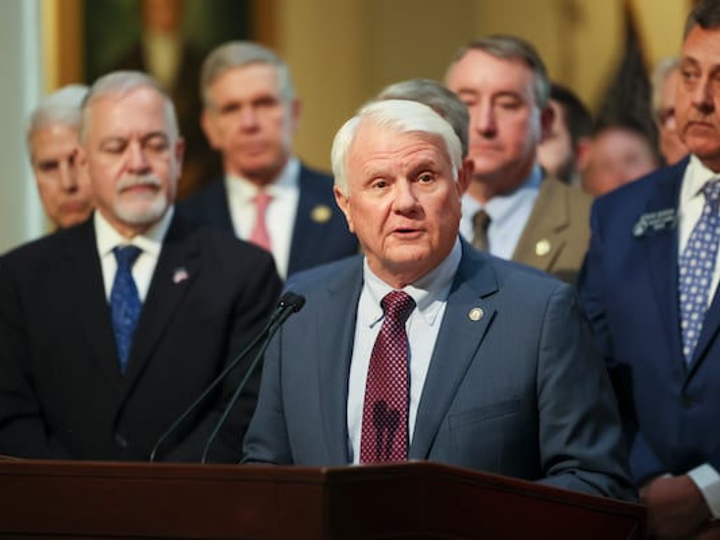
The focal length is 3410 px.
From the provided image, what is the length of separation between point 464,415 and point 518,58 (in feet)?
11.3

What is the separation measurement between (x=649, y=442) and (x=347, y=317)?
1.23 m

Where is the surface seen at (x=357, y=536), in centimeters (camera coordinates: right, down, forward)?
(0, 48, 611)

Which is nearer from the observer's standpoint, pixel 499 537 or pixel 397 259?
pixel 499 537

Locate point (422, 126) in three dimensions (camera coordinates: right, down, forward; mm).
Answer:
(144, -335, 7938)

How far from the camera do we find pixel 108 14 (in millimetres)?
15531

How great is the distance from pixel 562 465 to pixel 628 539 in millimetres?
688

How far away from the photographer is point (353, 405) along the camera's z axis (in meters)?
7.94

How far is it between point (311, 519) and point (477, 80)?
196 inches

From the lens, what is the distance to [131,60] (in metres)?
15.7

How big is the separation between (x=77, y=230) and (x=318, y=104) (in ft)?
21.6

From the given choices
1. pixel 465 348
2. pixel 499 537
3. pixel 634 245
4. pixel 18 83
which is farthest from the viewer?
pixel 18 83

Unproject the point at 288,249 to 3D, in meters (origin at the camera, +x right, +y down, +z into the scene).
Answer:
(-0.25, -0.07, 12.11)

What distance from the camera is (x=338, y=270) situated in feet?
28.2

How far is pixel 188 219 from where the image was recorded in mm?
10554

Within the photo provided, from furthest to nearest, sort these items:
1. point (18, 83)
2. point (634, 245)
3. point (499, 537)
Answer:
point (18, 83)
point (634, 245)
point (499, 537)

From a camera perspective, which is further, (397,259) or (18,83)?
(18,83)

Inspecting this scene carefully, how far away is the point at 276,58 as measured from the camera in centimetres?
1314

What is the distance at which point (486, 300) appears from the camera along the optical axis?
7973mm

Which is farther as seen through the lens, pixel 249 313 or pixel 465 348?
pixel 249 313

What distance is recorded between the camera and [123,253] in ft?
33.2

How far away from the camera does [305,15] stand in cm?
1684

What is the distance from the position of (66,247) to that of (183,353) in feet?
2.33
